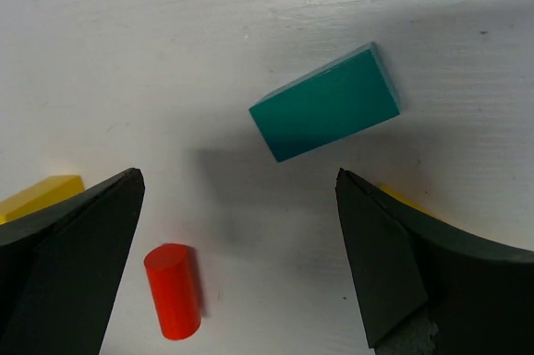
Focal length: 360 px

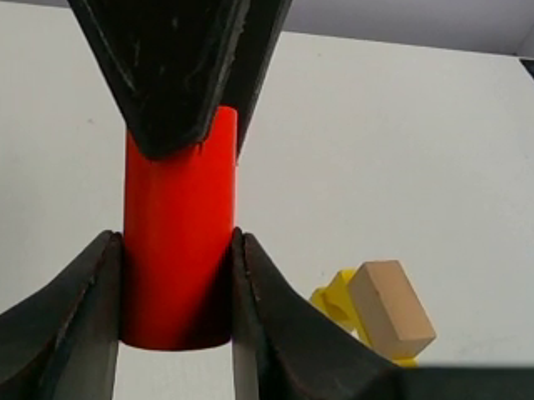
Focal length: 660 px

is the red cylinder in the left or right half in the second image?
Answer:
left
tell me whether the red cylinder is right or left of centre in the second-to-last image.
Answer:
left
